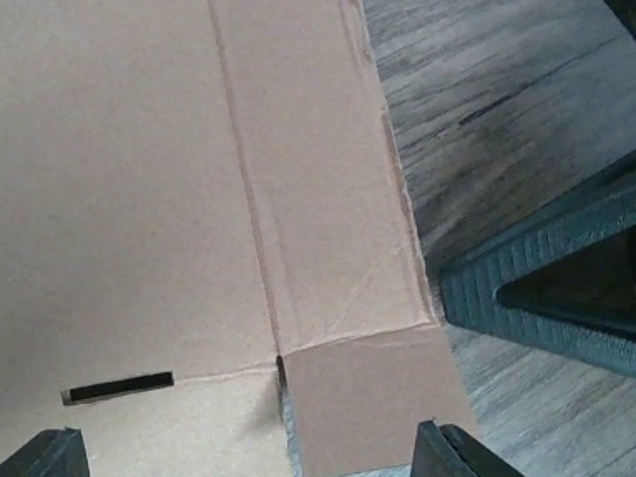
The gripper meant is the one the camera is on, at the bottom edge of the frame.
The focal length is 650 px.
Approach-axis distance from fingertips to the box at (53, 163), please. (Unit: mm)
About 101 mm, forward only.
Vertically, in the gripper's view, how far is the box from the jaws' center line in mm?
11 mm up in the wrist view.
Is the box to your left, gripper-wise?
Yep.
